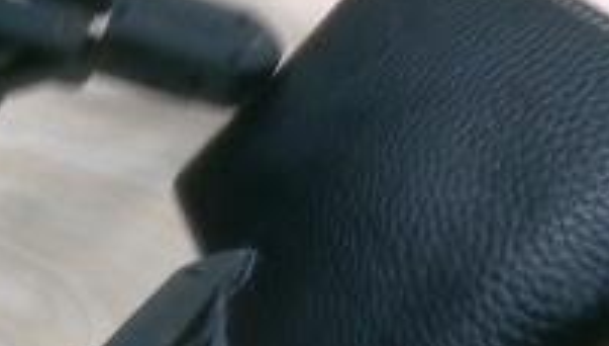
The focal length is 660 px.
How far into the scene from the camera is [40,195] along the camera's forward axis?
25.1cm

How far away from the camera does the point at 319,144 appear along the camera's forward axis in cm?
14.8

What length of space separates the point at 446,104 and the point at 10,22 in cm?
9.6

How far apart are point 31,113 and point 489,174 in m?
0.224

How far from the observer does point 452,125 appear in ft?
0.384

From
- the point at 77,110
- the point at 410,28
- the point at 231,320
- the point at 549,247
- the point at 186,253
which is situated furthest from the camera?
the point at 77,110

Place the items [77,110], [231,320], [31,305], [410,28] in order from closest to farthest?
[231,320], [410,28], [31,305], [77,110]

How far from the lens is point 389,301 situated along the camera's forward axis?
0.402ft

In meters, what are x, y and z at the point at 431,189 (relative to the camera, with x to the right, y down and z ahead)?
(0.022, 0.003, 0.113)

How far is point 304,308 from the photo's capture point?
0.126 m

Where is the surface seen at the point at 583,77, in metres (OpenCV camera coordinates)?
(0.043, -0.015, 0.099)

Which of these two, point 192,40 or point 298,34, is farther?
point 298,34

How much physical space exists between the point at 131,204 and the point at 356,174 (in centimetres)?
10.4

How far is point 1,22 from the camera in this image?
155 mm

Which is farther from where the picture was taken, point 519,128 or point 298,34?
point 298,34

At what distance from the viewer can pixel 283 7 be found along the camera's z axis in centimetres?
21.0

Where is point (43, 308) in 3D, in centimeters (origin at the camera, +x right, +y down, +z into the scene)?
(-8.1, 4.3, 22.1)

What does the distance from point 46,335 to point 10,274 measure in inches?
1.51

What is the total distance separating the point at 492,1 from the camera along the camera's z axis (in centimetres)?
12.8

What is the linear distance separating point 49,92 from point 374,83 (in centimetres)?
17.7

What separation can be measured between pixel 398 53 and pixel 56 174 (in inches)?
6.06

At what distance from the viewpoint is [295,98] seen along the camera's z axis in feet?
0.547

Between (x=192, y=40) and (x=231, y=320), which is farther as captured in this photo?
(x=192, y=40)
